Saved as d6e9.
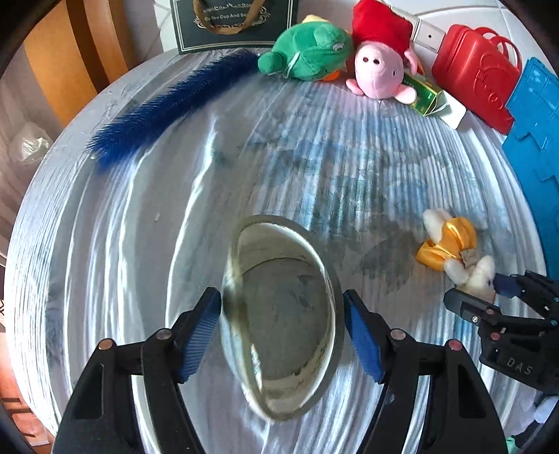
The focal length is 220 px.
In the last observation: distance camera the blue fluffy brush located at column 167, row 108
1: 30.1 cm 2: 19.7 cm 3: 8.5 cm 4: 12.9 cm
2: 19.7 cm
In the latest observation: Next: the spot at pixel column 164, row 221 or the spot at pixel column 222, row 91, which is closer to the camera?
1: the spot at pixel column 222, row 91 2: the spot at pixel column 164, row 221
2: the spot at pixel column 164, row 221
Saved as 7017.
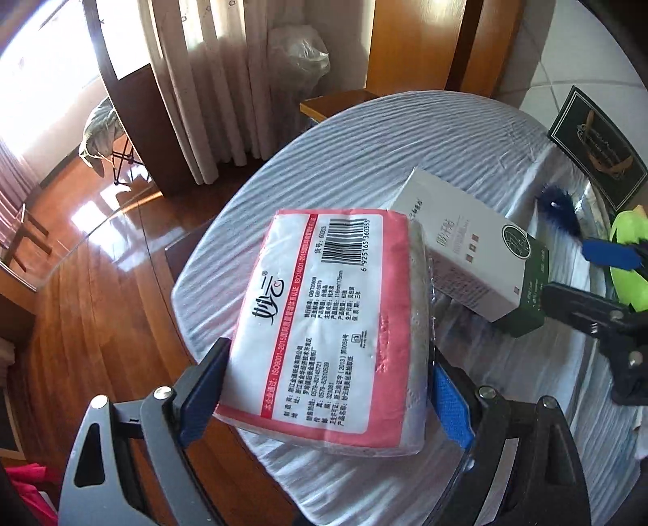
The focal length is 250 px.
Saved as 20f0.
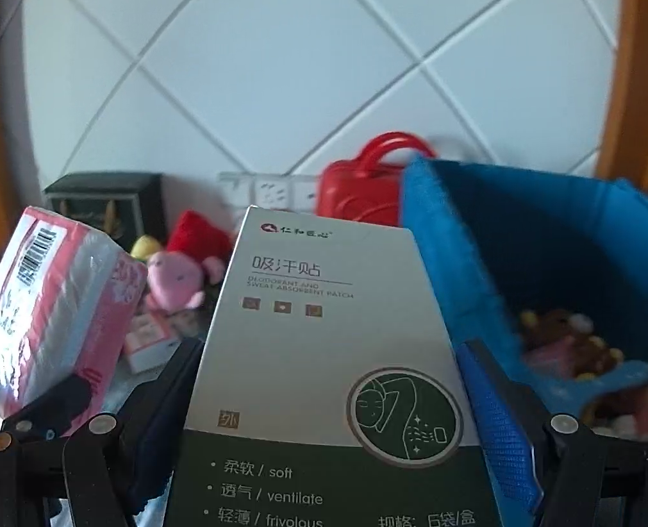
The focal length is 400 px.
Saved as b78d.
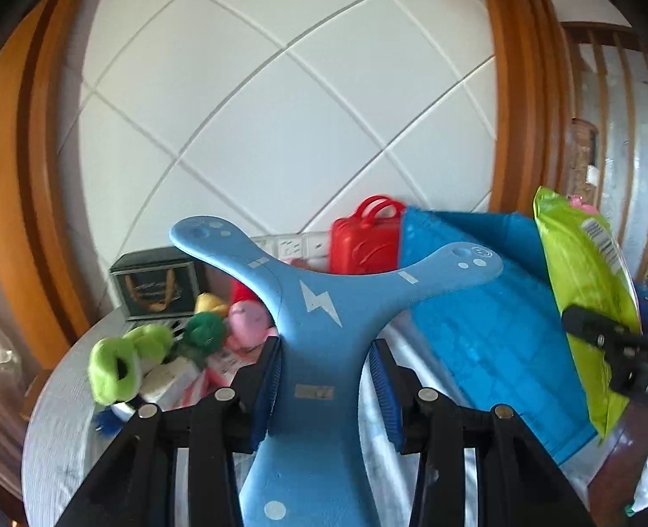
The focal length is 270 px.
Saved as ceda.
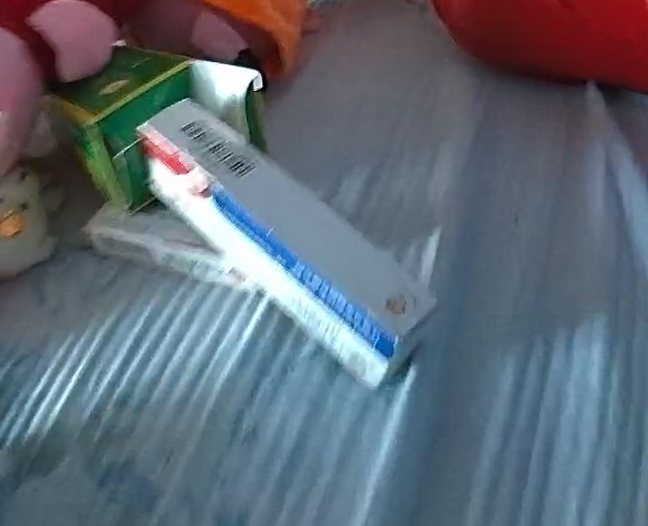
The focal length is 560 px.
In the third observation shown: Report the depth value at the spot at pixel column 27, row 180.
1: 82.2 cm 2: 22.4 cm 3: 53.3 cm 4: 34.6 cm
1: 82.2 cm
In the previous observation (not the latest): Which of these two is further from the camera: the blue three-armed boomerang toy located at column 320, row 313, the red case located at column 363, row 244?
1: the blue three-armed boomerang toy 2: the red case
2: the red case
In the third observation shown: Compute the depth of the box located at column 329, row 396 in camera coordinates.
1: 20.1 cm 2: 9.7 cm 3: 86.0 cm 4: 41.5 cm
2: 9.7 cm
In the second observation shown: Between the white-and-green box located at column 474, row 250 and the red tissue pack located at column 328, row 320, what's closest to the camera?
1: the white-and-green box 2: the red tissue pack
2: the red tissue pack
